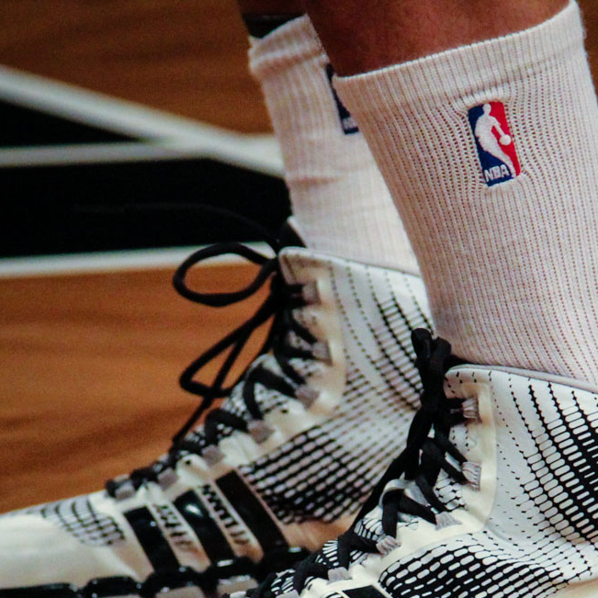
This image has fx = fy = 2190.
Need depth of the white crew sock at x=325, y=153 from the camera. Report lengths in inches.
42.7 in

